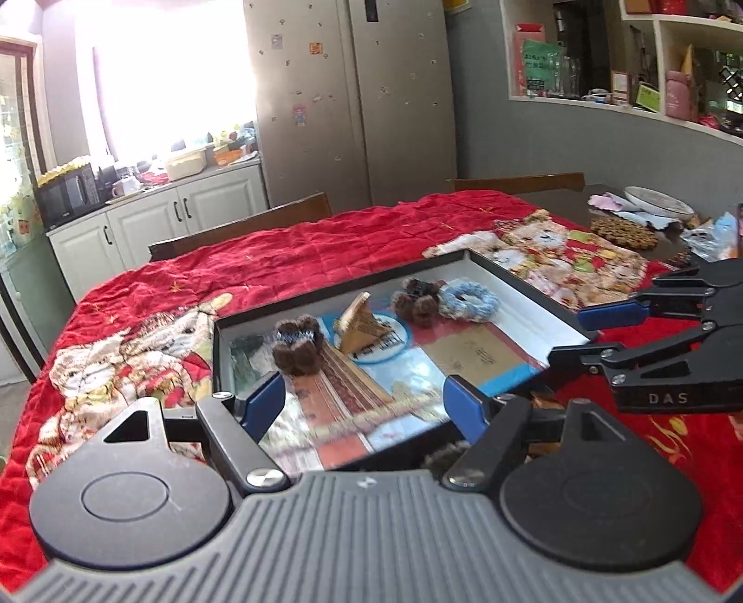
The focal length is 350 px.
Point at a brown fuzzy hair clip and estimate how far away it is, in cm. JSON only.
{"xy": [300, 337], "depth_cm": 31.7}
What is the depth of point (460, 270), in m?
0.433
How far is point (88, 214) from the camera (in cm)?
138.8
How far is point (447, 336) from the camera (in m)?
0.338
